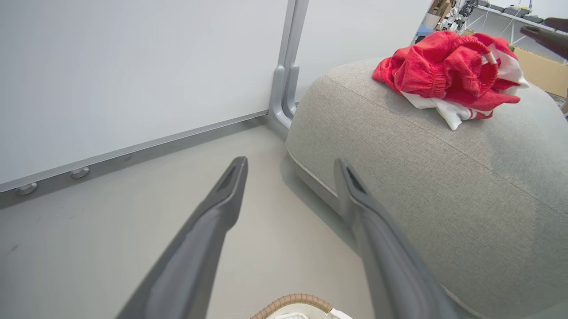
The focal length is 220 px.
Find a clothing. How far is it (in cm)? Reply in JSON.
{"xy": [456, 73], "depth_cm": 31.1}
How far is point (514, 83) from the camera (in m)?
0.319
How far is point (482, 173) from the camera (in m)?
0.304
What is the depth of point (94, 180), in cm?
51.5
